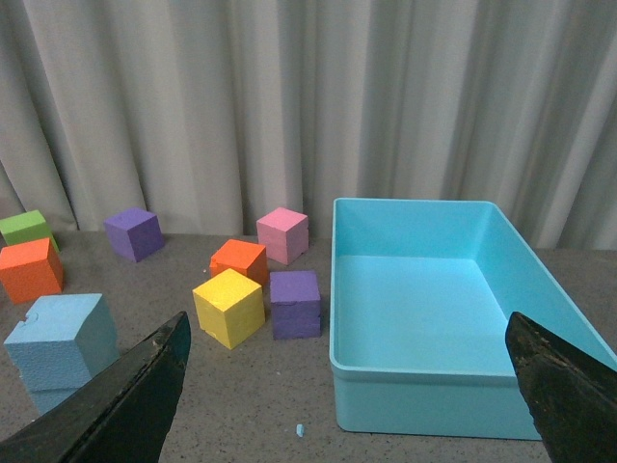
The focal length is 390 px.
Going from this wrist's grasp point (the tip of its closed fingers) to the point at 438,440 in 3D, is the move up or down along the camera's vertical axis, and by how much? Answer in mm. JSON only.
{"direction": "down", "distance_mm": 170}

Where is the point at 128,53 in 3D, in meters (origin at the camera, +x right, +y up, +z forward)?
(-0.278, 0.281, 0.585)

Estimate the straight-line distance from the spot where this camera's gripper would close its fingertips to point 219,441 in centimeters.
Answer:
32.6

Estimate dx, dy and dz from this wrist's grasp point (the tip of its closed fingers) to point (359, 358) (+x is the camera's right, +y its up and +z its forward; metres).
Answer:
(0.050, -0.119, 0.345)

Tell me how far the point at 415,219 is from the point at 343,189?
0.475 feet

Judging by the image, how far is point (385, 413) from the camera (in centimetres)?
34.5

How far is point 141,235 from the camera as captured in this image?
2.046 feet

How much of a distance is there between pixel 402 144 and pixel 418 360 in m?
0.381

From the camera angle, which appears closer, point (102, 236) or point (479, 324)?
point (479, 324)

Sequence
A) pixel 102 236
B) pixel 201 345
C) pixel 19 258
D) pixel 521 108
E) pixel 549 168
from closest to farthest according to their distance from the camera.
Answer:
pixel 201 345
pixel 19 258
pixel 521 108
pixel 549 168
pixel 102 236

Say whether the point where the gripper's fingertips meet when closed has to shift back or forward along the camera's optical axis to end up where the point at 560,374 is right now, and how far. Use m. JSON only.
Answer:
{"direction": "back", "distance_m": 0.021}

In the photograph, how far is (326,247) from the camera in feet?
2.184

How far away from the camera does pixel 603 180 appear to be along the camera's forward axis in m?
0.640

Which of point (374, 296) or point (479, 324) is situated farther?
point (374, 296)

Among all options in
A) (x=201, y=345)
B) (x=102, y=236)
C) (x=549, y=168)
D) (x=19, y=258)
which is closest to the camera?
(x=201, y=345)

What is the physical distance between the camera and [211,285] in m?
0.464

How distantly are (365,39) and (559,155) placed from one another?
0.371 metres

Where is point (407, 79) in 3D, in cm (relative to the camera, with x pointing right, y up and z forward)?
(15.9, 25.3, 61.7)

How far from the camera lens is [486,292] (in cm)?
54.6

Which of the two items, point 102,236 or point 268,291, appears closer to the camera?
point 268,291

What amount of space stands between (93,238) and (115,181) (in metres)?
0.119

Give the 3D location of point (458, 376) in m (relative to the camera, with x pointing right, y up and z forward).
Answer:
(0.120, -0.113, 0.306)

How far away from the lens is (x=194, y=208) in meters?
0.699

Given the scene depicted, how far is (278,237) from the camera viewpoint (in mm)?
606

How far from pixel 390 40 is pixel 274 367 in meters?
0.496

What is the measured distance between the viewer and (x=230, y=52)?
590 mm

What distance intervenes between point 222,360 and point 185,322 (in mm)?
377
